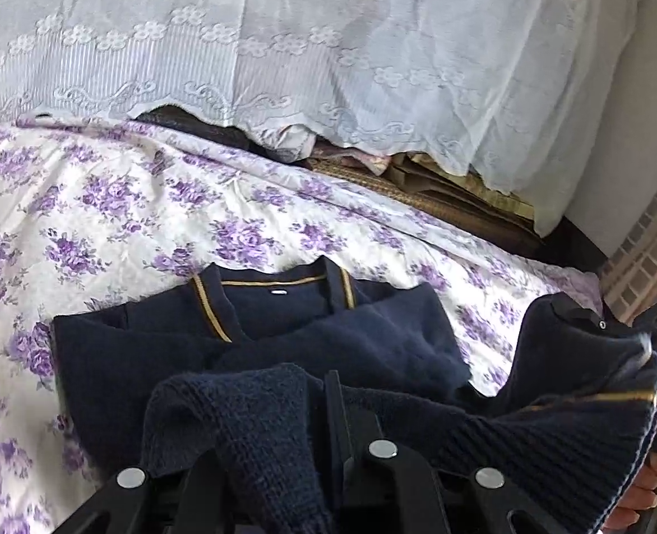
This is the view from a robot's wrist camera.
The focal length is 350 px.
Of the surface at (466, 375) and the surface at (373, 122), the lower depth value goes to the surface at (466, 375).
Given the surface at (341, 496) and the surface at (286, 258), the farther one from the lens is the surface at (286, 258).
By my estimate, the surface at (133, 240) is 290 mm from the camera.
The surface at (115, 327) sits 213 mm from the camera.
